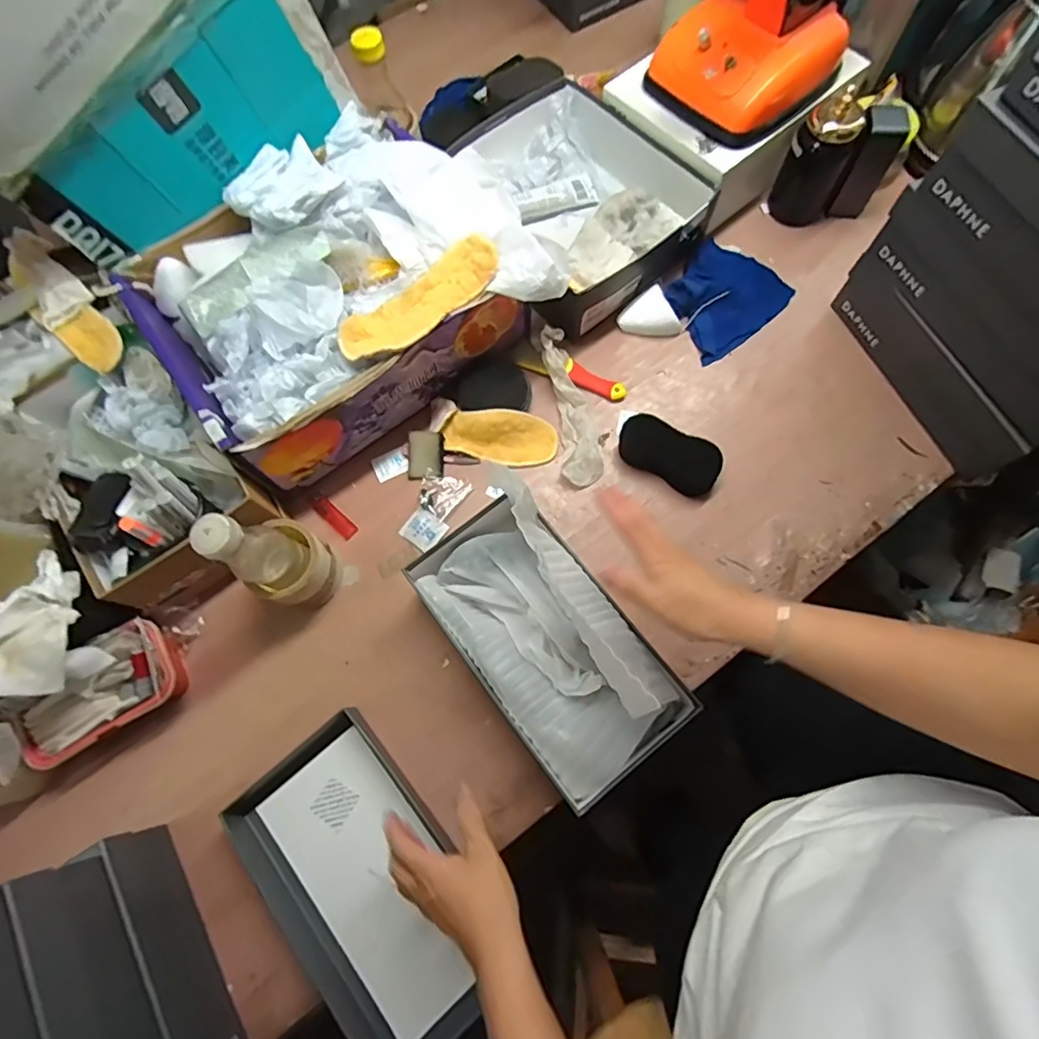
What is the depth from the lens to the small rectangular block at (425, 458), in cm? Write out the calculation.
Edge pixels: (425, 430), (425, 479)
Actual span parallel to the image plane ~ 6.4 cm
Span in the image = 479 - 430 = 49 px
Focal length ~ 550 px
Depth = focal length * actual span / span in the image = 550 * 6.4 / 49 = 71.8 cm
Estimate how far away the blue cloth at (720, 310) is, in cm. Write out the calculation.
Edge pixels: (701, 364), (784, 281)
Actual span parallel to the image plane ~ 16.3 cm
Span in the image = sqrt((784 - 701)**2 + (364 - 281)**2) = 117 px
Depth = focal length * actual span / span in the image = 550 * 16.3 / 117 = 76.6 cm
